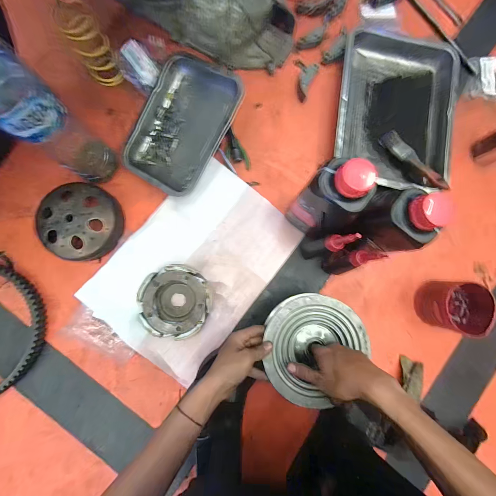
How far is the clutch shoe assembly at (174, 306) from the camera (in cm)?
47.7
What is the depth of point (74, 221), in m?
0.458
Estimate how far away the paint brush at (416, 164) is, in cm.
51.9
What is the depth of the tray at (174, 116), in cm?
48.9
